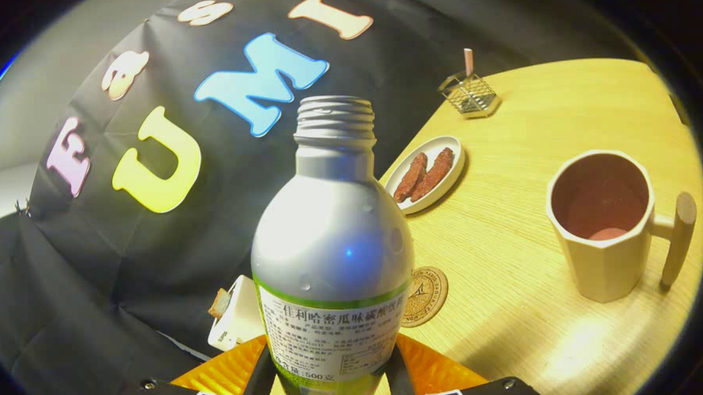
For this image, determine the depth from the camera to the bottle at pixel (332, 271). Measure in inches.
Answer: 2.9 inches
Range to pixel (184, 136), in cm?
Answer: 63.7 centimeters
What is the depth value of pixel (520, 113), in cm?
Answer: 42.0 centimeters
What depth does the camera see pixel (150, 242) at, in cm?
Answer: 62.3 centimeters
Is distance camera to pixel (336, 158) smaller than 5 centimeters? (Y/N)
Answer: N
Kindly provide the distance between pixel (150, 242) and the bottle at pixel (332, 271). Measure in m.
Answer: 0.841 meters
